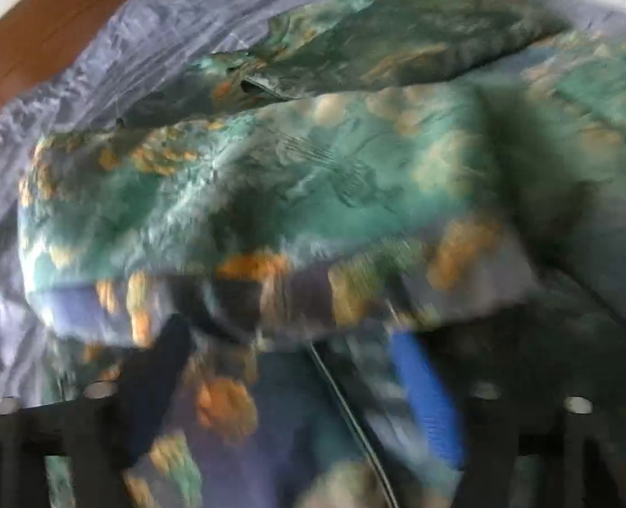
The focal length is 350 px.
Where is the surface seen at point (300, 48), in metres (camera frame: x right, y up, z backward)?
(-0.009, 0.194, -0.292)

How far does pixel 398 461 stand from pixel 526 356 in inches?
2.08

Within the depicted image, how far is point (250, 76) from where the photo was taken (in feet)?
0.900

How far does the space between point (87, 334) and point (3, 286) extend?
0.261m

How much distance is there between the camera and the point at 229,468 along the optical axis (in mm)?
107

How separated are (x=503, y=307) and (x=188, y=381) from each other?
12.6 cm

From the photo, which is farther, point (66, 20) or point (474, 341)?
point (66, 20)

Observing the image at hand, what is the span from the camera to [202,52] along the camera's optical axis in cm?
55.0

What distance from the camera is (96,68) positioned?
3.391 ft

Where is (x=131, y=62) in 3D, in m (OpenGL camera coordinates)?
(-0.569, 0.601, -0.876)

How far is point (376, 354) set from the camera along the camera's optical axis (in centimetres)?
11.8

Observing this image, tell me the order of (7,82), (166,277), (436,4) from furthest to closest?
(7,82)
(436,4)
(166,277)

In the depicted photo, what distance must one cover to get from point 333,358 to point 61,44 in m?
1.880

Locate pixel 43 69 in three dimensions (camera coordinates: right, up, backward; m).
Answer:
(-1.310, 0.885, -1.153)

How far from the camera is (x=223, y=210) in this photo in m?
0.157

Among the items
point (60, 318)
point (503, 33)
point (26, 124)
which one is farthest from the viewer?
point (26, 124)

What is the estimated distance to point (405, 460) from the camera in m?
0.093

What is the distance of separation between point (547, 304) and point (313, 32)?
38.6 centimetres

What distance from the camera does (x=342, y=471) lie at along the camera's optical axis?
3.80 inches

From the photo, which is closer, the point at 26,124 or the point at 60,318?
the point at 60,318

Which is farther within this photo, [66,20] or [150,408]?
[66,20]

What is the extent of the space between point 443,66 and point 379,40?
0.072 metres

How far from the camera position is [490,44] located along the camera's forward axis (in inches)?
9.00
